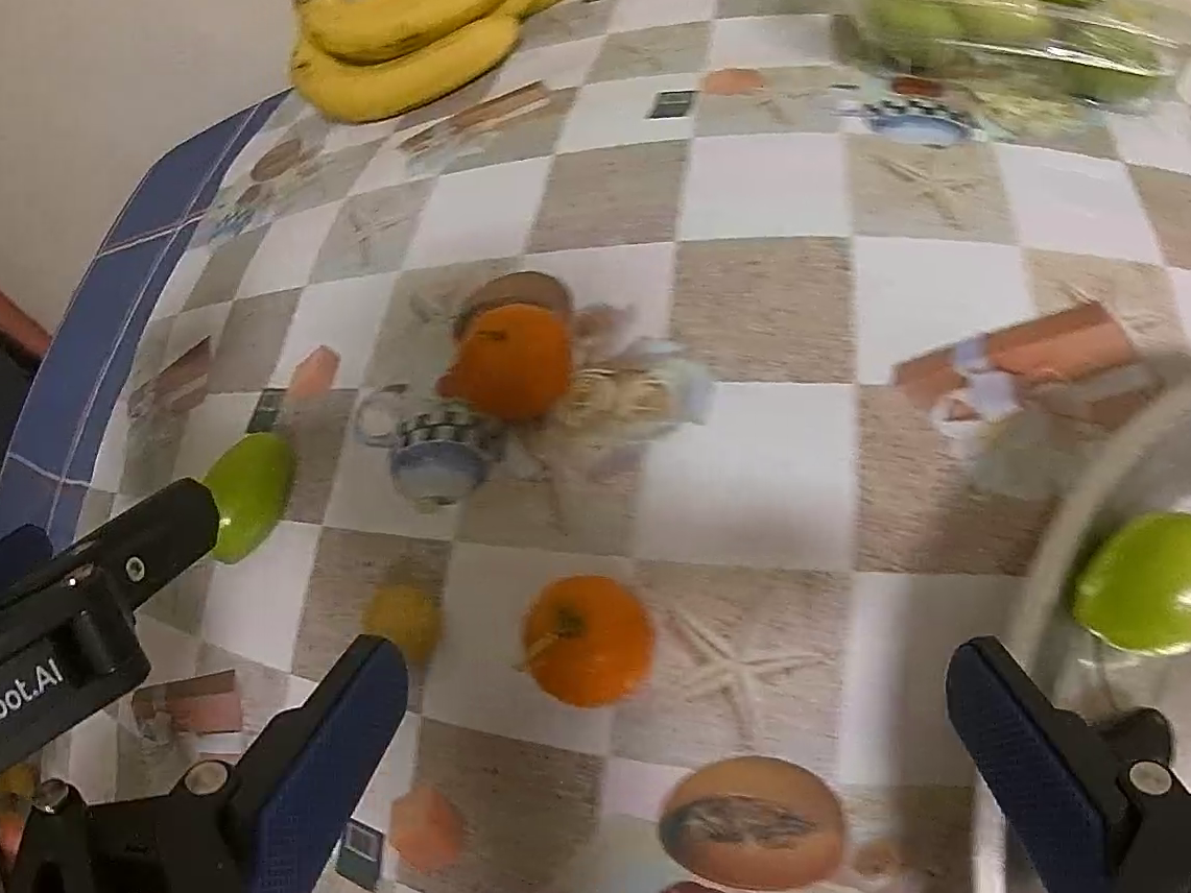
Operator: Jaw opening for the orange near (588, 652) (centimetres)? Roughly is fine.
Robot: My estimate is 3 centimetres.
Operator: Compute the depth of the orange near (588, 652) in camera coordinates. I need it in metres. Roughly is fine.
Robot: 0.15 metres, roughly.
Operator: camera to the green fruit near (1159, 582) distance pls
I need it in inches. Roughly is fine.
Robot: 5 inches, roughly.
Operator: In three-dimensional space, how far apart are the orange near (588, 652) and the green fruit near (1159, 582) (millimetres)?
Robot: 148 millimetres or so.
